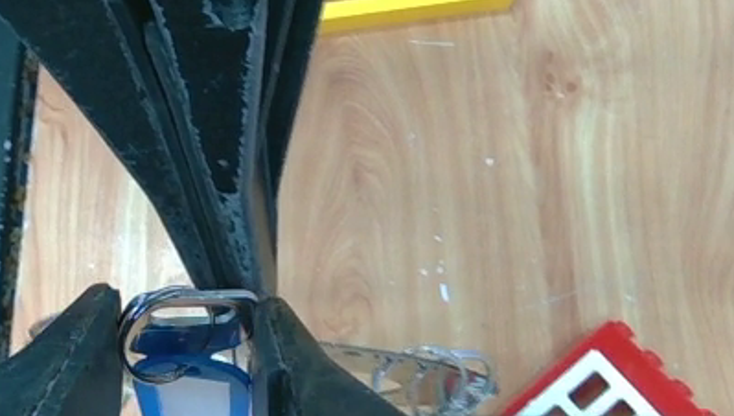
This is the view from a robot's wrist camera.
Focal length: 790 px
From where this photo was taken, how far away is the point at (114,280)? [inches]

14.9 inches.

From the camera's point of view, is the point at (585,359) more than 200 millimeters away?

Yes.

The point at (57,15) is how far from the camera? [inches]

4.3 inches.

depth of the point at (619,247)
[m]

0.400 meters.

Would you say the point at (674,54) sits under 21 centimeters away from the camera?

No.

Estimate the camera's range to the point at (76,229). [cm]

38.6 centimeters.

